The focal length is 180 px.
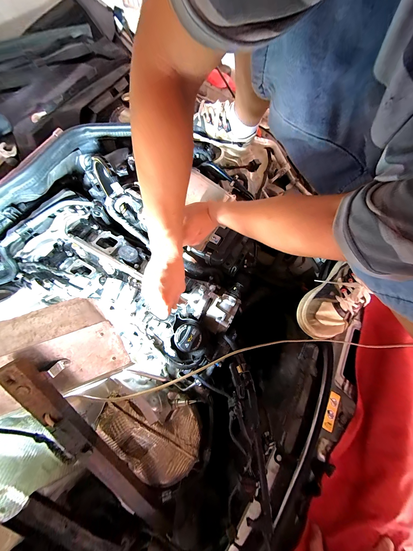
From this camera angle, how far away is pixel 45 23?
1.948ft

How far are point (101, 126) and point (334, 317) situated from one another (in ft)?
2.464

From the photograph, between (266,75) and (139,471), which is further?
(139,471)

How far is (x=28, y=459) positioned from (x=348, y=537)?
2.081 ft

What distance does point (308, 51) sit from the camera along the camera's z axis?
0.177 metres

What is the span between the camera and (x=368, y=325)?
1.669 ft

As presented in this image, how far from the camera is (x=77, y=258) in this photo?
47.0 centimetres

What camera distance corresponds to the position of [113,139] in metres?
0.511

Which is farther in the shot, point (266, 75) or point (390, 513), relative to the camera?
point (390, 513)

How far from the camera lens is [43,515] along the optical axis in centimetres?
35.1

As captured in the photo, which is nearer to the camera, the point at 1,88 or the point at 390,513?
the point at 390,513

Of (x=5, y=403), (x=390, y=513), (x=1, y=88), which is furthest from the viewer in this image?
(x=1, y=88)

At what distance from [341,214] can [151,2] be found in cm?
26.8

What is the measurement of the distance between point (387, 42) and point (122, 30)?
103.5 centimetres

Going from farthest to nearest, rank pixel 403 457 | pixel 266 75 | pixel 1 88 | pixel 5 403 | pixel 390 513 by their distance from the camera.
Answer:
pixel 1 88
pixel 403 457
pixel 390 513
pixel 5 403
pixel 266 75

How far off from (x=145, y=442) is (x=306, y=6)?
1.975 feet

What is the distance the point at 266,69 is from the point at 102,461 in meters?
0.625

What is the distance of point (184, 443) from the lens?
38.4 centimetres

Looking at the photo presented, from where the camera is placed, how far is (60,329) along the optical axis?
0.866 ft

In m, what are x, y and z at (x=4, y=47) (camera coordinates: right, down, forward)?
(-0.633, -0.715, 0.561)

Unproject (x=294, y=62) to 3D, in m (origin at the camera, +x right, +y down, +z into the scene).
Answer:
(0.091, -0.219, 0.184)

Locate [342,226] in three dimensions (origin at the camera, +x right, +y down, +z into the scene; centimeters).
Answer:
(13.5, -4.9, 17.8)

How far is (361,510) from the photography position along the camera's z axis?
33.8 centimetres
